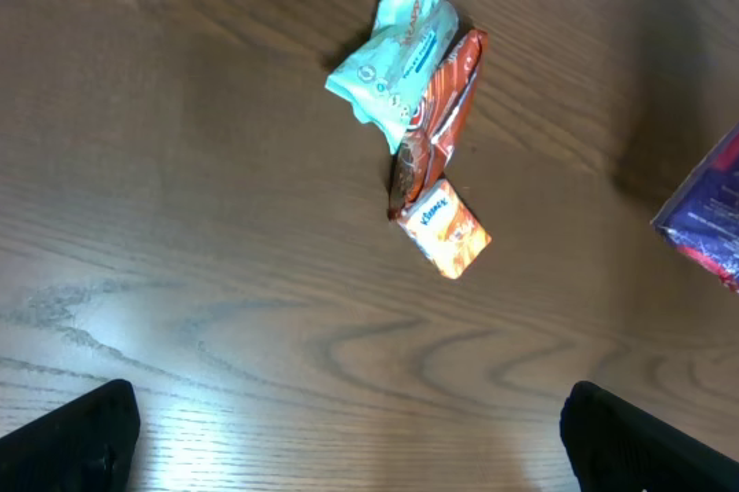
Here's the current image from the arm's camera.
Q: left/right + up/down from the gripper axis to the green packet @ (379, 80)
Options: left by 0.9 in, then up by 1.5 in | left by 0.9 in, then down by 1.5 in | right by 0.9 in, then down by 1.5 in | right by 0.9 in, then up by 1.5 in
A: right by 0.9 in, then up by 1.5 in
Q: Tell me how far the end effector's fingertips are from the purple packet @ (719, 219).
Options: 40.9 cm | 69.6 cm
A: 40.9 cm
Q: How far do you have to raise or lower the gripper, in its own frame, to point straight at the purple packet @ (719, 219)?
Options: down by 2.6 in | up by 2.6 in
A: down by 2.6 in
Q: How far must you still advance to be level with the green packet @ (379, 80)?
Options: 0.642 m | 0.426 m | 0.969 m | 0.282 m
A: 0.282 m
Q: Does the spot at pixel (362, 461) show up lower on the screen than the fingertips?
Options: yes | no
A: yes
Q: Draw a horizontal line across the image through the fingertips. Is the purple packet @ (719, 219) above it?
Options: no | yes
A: yes
